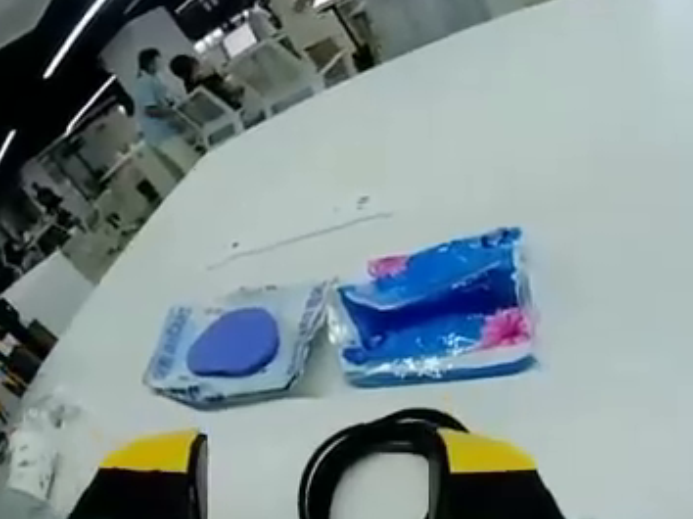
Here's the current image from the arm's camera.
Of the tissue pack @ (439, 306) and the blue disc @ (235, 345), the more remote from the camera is the blue disc.
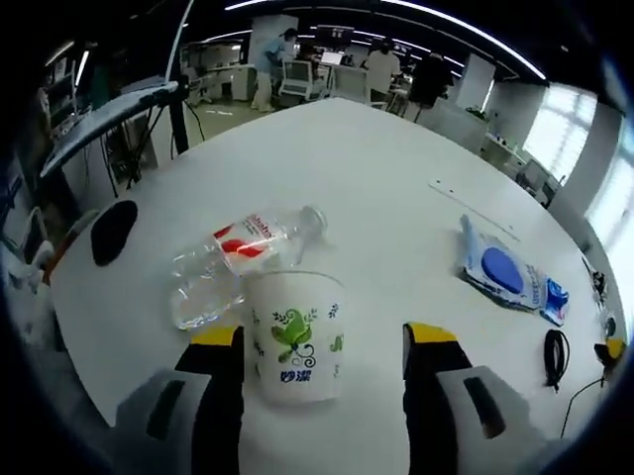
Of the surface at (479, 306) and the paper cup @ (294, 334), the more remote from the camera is the surface at (479, 306).
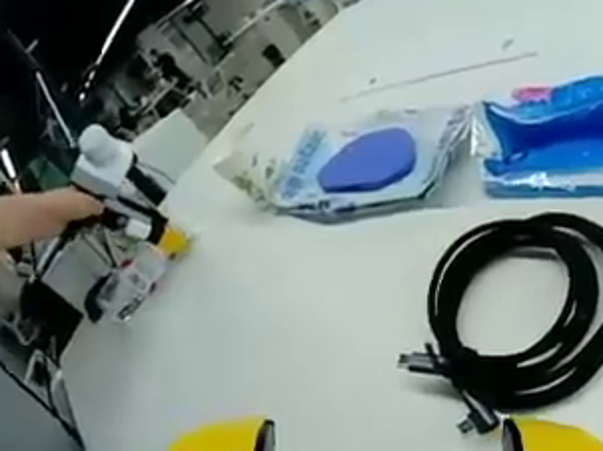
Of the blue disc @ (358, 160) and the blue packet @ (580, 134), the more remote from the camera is the blue disc.
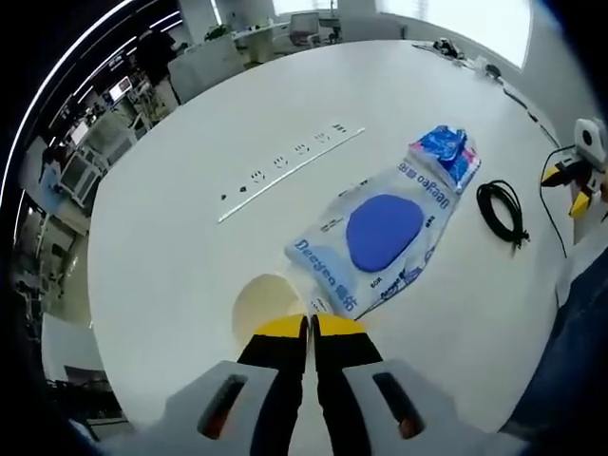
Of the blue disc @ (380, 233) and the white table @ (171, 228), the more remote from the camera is the white table.
